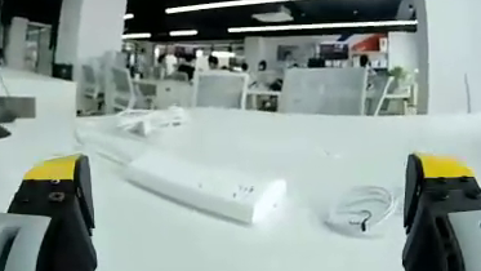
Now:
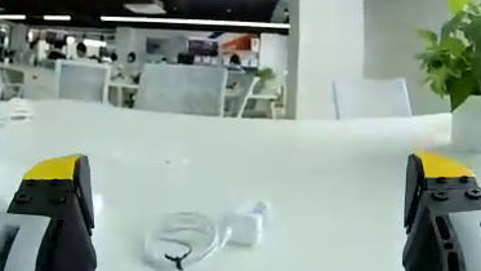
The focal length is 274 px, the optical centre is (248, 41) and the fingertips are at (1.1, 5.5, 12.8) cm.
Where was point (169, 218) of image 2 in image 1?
[350, 192]
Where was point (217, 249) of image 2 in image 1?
[390, 214]
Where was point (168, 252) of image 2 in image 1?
[349, 219]
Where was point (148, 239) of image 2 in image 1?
[332, 210]
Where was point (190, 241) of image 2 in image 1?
[368, 209]
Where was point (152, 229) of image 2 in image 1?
[335, 202]
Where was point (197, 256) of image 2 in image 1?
[376, 219]
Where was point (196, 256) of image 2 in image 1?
[375, 219]
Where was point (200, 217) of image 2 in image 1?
[378, 189]
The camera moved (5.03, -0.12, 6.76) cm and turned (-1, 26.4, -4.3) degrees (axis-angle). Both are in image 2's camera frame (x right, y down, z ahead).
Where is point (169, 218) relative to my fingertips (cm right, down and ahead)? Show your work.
Match in image 1: (350, 192)
Lens distortion: too large to triangulate
Depth ≈ 22.0 cm
Right of the camera ≈ -7.8 cm
Down from the camera ≈ 17.5 cm
From the fingertips = (right, down, depth) - fingertips = (-7.8, 17.5, 22.0) - (1.1, 5.5, 12.8) = (-8.9, 12.0, 9.2) cm
Is that point where the fingertips would close? no
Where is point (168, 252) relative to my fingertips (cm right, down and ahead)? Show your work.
Match in image 1: (349, 219)
Lens distortion: too large to triangulate
Depth ≈ 17.6 cm
Right of the camera ≈ -6.9 cm
Down from the camera ≈ 18.2 cm
From the fingertips = (right, down, depth) - fingertips = (-6.9, 18.2, 17.6) - (1.1, 5.5, 12.8) = (-8.0, 12.7, 4.8) cm
Is that point where the fingertips would close? no
